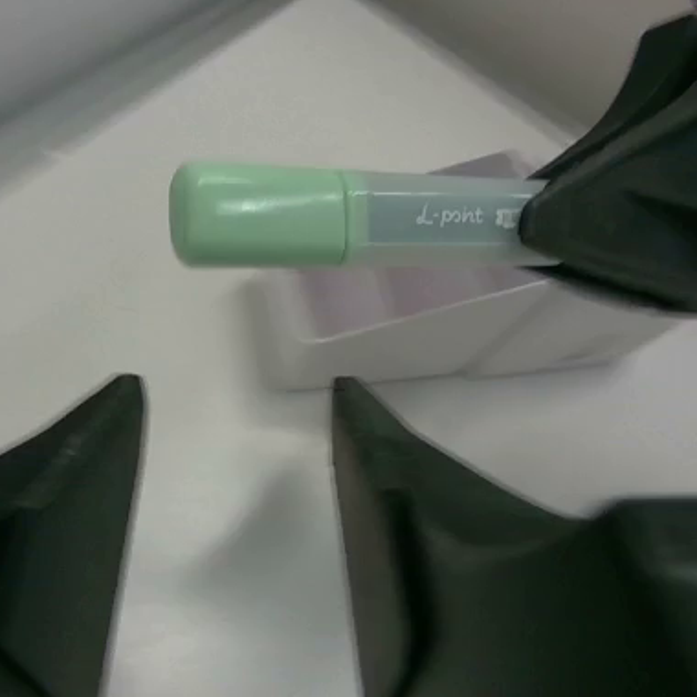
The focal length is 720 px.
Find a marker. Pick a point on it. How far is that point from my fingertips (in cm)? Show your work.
Where the fingertips would meet: at (233, 389), depth ≈ 14.9 cm
Marker: at (239, 217), depth ≈ 15.7 cm
Forward = object depth - fingertip depth = 15.7 - 14.9 = 0.8 cm
Right of the fingertips ≈ 0.1 cm
Down from the fingertips ≈ -3.7 cm
Distance = sqrt(forward^2 + right^2 + down^2) = sqrt(0.8^2 + 0.1^2 + (-3.7)^2) = 3.8 cm
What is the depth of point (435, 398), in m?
0.496
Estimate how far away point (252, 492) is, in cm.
43.4
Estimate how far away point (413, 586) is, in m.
0.070
